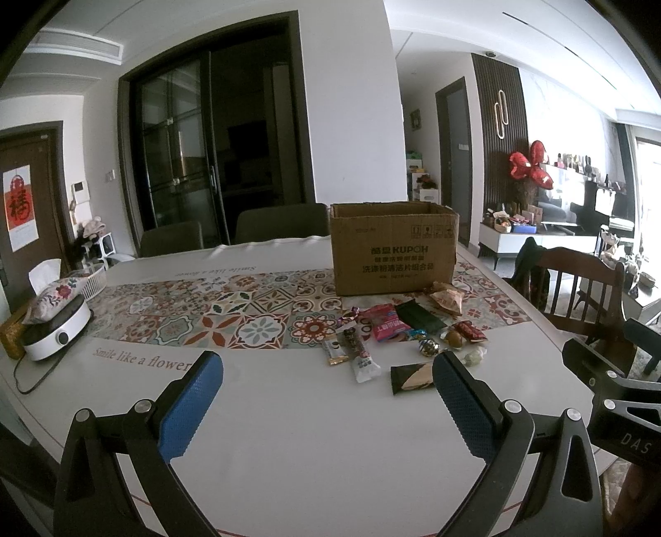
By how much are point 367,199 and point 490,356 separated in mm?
1396

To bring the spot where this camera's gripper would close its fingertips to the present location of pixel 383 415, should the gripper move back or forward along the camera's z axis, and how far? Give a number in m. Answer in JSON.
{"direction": "forward", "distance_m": 0.107}

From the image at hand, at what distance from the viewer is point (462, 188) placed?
9.093 ft

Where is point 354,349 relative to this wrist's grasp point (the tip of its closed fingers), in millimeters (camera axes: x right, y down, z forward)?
(35, 54, 190)

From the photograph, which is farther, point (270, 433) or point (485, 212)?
point (485, 212)

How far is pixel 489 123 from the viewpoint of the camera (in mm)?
1808

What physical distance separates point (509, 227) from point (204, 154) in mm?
2637

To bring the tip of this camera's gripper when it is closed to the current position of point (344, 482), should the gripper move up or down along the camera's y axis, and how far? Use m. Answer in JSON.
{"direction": "down", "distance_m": 0.143}

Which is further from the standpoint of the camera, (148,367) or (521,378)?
(148,367)

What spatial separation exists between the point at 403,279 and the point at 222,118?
5.702 ft

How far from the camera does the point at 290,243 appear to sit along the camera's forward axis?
2.694ft

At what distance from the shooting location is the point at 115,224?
156.8 cm

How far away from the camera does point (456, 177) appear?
289.5 cm

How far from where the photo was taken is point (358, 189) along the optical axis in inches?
59.45

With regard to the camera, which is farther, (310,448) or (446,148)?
(446,148)

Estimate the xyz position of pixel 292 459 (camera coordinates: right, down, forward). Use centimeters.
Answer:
(-3.3, 17.0, 19.7)

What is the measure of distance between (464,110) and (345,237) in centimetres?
314.1

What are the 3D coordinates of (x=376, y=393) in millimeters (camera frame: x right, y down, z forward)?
(56, 128, 267)

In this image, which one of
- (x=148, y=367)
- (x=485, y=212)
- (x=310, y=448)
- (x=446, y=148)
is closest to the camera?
(x=310, y=448)

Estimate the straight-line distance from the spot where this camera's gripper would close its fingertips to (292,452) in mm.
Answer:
154

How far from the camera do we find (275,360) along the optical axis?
0.331 metres

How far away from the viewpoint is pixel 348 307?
1.451 ft

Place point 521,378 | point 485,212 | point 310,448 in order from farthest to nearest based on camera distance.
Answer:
point 485,212, point 521,378, point 310,448

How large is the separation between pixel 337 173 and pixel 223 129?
2.925ft

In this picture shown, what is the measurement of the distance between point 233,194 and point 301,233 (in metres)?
1.059

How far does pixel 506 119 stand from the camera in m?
1.698

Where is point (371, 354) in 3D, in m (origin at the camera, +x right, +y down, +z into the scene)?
(0.059, 0.098, 0.328)
